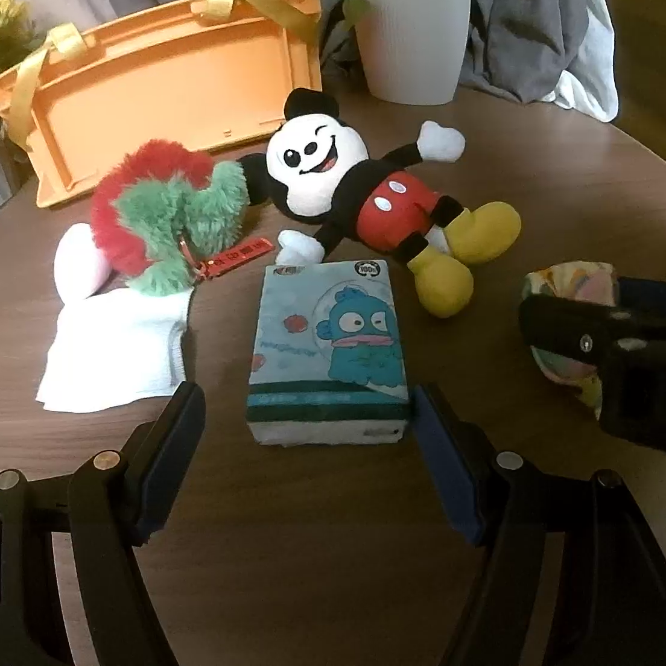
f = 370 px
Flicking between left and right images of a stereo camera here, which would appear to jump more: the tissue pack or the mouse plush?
The tissue pack
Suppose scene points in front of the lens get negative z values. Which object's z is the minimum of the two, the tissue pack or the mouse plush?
The mouse plush
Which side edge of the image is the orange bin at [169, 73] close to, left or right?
Left
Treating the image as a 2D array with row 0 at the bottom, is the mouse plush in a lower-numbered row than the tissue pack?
No
